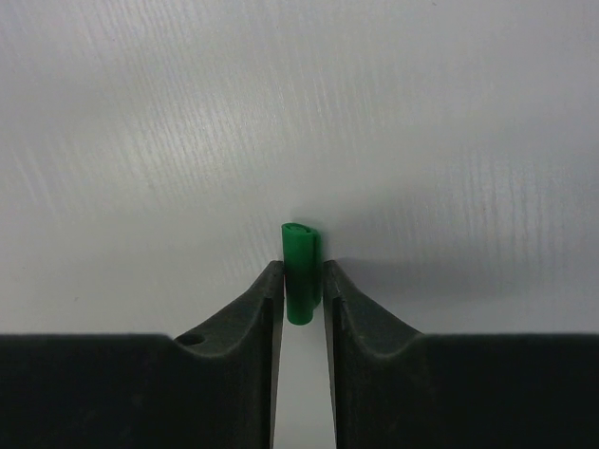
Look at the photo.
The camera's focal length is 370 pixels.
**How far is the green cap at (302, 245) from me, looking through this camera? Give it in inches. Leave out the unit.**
5.5

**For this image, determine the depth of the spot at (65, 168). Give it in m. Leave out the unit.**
0.157

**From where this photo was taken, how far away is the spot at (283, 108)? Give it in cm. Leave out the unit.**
13.2

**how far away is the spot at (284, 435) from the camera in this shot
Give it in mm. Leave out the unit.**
182

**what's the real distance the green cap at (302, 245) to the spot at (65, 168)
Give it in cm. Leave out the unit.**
10.5

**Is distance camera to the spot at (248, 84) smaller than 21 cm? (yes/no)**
yes

